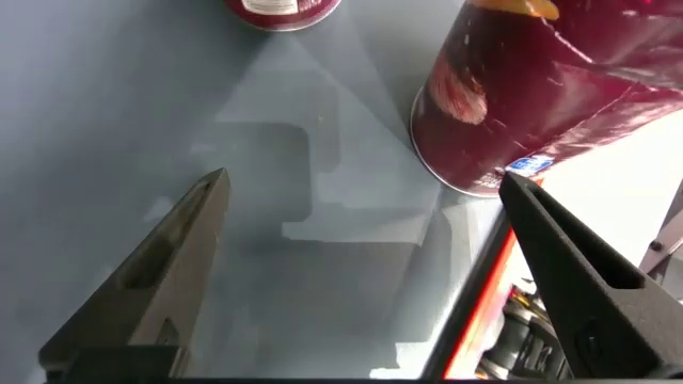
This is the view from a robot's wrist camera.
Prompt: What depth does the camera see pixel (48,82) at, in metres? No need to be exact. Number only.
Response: 0.17

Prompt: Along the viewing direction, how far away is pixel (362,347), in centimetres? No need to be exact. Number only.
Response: 14

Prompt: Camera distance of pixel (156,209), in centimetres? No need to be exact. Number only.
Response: 16

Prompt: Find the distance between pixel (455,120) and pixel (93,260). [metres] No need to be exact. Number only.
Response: 0.16

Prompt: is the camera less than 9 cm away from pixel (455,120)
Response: no

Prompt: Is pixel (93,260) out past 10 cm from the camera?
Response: yes

